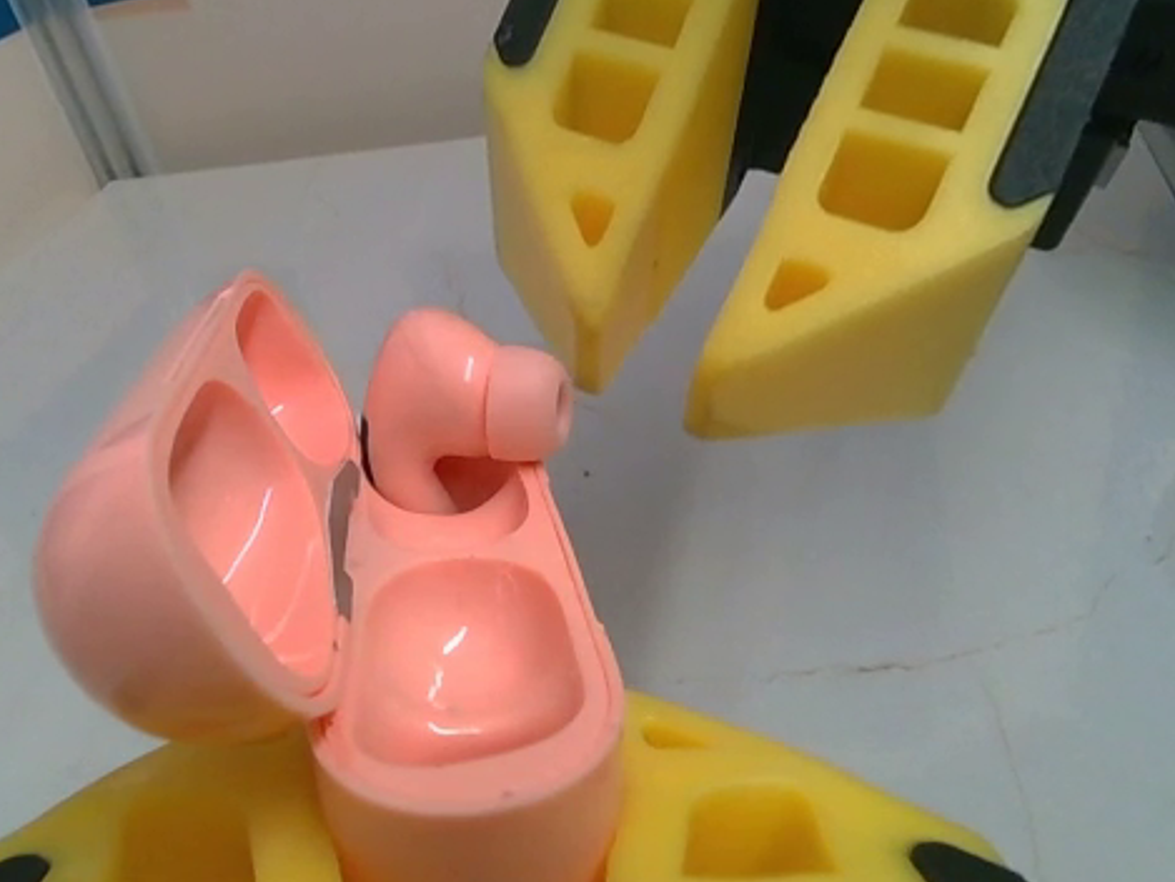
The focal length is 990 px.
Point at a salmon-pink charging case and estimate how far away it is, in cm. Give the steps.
Location: (459, 707)
Endpoints: (133, 390), (599, 873)
Apparent size = √((599 − 133)² + (873 − 390)²) = 671 px
Real size ≈ 4.5 cm
Depth = focal length × real size / apparent size = 990 × 4.5 / 671 = 6.6 cm
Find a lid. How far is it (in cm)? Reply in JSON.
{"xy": [181, 567], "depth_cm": 5.7}
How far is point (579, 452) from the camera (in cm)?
37.1
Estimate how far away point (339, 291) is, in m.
0.537
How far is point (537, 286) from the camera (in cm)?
11.9
